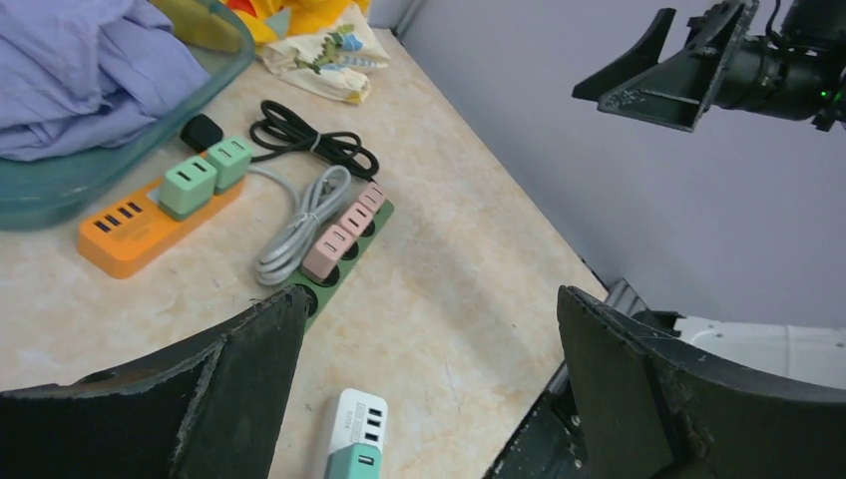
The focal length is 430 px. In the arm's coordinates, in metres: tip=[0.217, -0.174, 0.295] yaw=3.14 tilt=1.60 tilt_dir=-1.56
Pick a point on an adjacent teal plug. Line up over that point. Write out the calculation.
Adjacent teal plug: at (227, 154)
Spot straight below the gripper: (242, 476)
Error right in the picture ≈ -0.100 m
Error up in the picture ≈ 0.241 m
Picture right, in the arm's axes = (cos(yaw), sin(yaw)) = (cos(3.14), sin(3.14)) = (-1.000, 0.002)
Picture up, in the arm's axes = (-sin(yaw), cos(yaw)) = (-0.002, -1.000)
Move = error right × picture right + error up × picture up = -0.100 × (-1.000, 0.002) + 0.241 × (-0.002, -1.000) = (0.100, -0.241) m
New position = tip + move = (0.217, -0.174) + (0.100, -0.241) = (0.317, -0.415) m
Length of the move = √(0.100² + (-0.241)²) = 0.261 m
Lined up before moving (within 0.02 m)? 0.261 ≥ 0.02, so no
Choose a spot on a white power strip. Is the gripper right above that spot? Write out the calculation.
White power strip: at (356, 424)
Spot straight below the gripper: (242, 476)
Error right in the picture ≈ 0.079 m
Error up in the picture ≈ 0.045 m
Picture right, in the arm's axes = (cos(yaw), sin(yaw)) = (cos(3.14), sin(3.14)) = (-1.000, 0.002)
Picture up, in the arm's axes = (-sin(yaw), cos(yaw)) = (-0.002, -1.000)
Move = error right × picture right + error up × picture up = 0.079 × (-1.000, 0.002) + 0.045 × (-0.002, -1.000) = (-0.079, -0.045) m
New position = tip + move = (0.217, -0.174) + (-0.079, -0.045) = (0.138, -0.219) m
Length of the move = √((-0.079)² + (-0.045)²) = 0.091 m
Lined up (within 0.02 m)? 0.091 ≥ 0.02, so no
